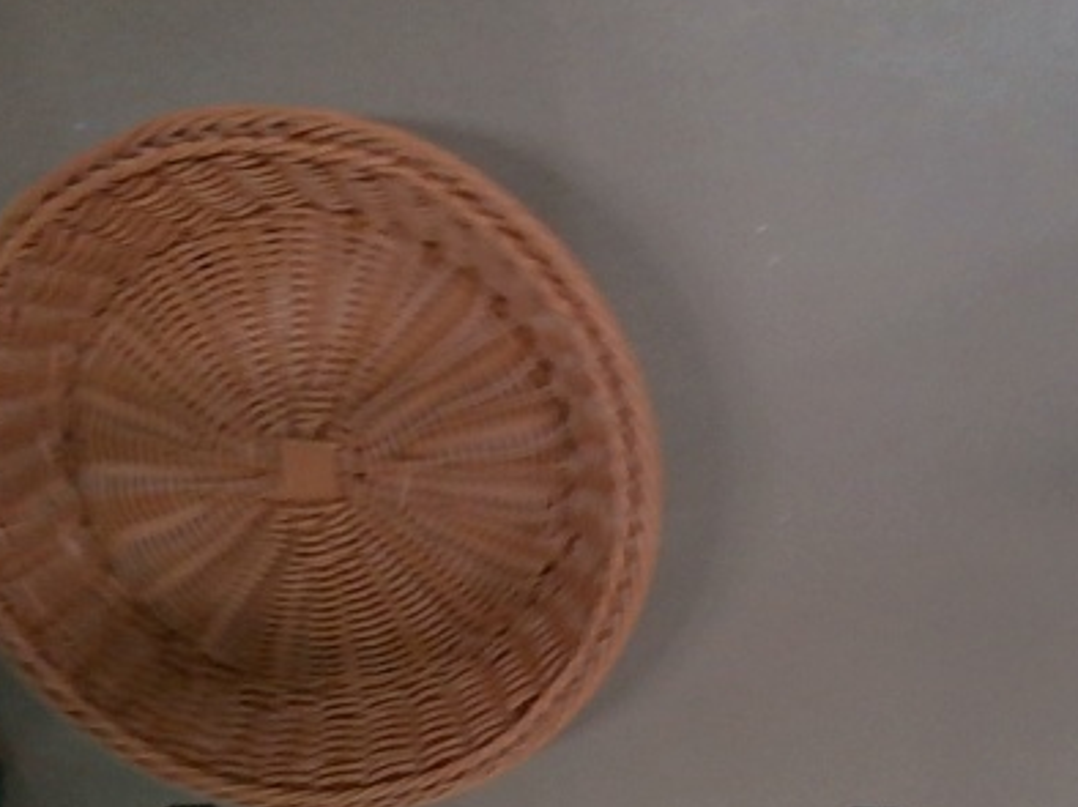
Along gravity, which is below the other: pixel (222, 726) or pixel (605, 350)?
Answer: pixel (222, 726)
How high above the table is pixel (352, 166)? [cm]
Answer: around 4.9cm
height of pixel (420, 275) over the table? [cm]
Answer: around 1.6cm
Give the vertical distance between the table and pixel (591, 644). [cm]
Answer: around 5.8cm
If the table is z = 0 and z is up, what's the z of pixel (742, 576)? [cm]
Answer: around 0.0cm
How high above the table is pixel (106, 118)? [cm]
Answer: around 0.0cm
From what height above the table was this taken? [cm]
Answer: around 45.8cm
